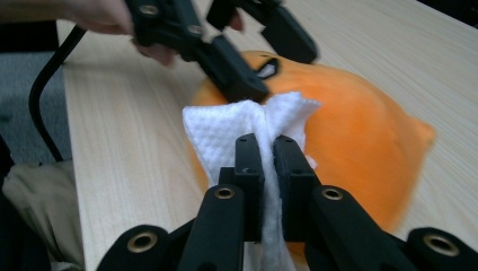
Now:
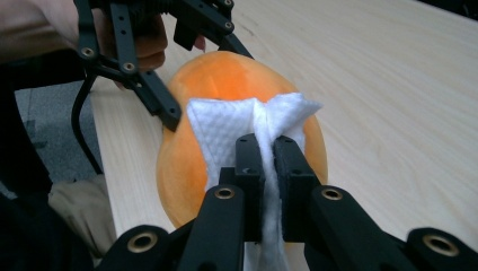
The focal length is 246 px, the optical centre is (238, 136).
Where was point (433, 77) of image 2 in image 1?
[445, 84]
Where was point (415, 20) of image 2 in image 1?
[425, 24]
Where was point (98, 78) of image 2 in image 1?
[76, 49]
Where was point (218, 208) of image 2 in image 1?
on the gripper
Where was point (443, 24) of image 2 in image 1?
[452, 31]
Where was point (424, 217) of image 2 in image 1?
hidden
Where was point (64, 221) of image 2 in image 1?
[20, 214]
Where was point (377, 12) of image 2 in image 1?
[386, 11]
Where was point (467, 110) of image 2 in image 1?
out of view
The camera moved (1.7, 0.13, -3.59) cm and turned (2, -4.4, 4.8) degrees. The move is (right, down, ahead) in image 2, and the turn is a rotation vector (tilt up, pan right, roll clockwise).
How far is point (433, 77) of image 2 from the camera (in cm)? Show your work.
Match in image 1: (445, 84)
Lens distortion: small
With the camera's turn undone = (445, 84) rotated by (-2, 4.4, -4.8) degrees = (472, 71)
Shift in x = 472 - 433 = 39 px
Pixels from centre = 472 - 238 = 234 px
Depth = (focal length * move right - pixels from centre * move ahead) / shift = (246 * 1.7 - 234 * (-3.59)) / 39 = (418.2 - (-840.06)) / 39 = 1258.26 / 39 = 32.3 cm
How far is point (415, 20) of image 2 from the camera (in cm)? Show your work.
Match in image 1: (425, 24)
Lens distortion: small
With the camera's turn undone = (425, 24) rotated by (-2, 4.4, -4.8) degrees = (443, 11)
Shift in x = 443 - 415 = 28 px
Pixels from centre = 443 - 238 = 205 px
Depth = (focal length * move right - pixels from centre * move ahead) / shift = (246 * 1.7 - 205 * (-3.59)) / 28 = (418.2 - (-735.95)) / 28 = 1154.15 / 28 = 41.2 cm
